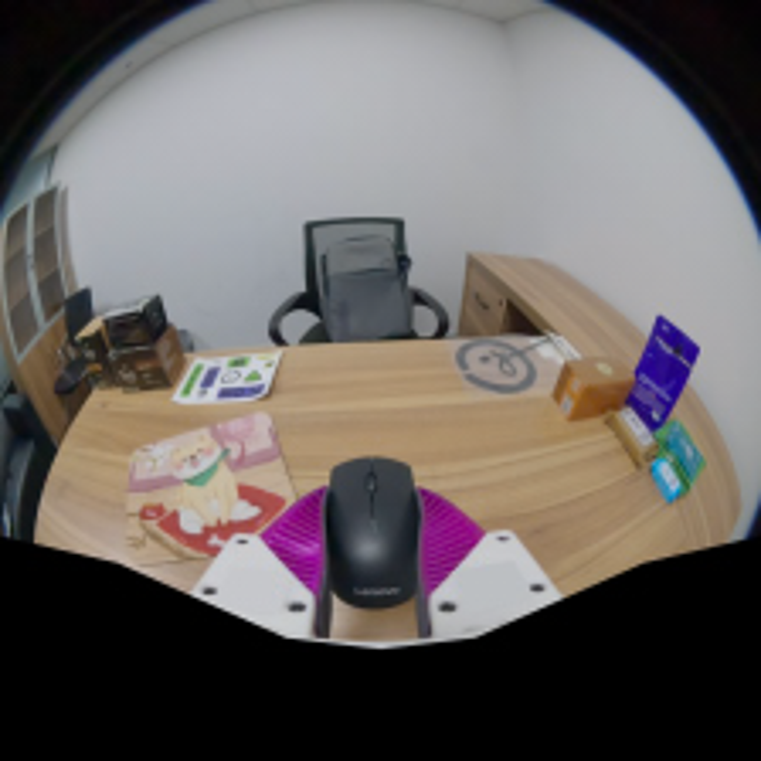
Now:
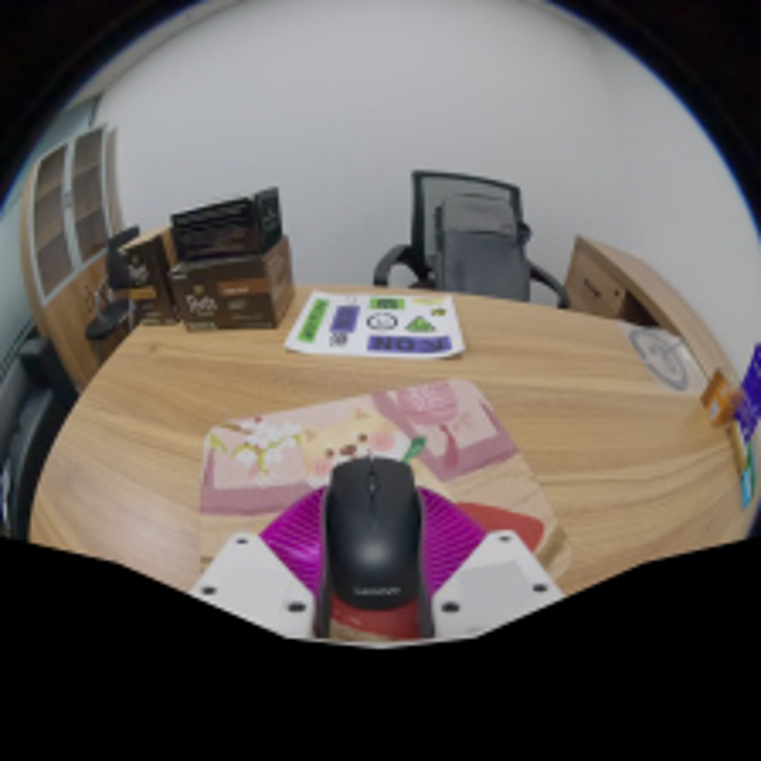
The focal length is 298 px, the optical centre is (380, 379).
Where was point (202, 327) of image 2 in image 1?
[131, 390]
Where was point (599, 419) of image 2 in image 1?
[367, 430]
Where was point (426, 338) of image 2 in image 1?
[252, 385]
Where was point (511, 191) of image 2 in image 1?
[395, 225]
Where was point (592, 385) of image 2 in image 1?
[374, 404]
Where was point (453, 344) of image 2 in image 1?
[264, 389]
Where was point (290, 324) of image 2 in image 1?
[178, 385]
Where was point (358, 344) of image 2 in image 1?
[212, 395]
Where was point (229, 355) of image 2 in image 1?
[145, 408]
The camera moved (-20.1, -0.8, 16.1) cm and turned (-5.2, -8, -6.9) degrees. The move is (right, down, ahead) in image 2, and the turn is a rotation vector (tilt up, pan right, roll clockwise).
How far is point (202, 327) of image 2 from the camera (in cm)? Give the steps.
Match in image 1: (131, 390)
Lens distortion: too large to triangulate
Depth ~ 35.2 cm
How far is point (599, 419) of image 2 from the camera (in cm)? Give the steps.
Match in image 1: (367, 430)
Lens distortion: too large to triangulate
Depth ~ 25.1 cm
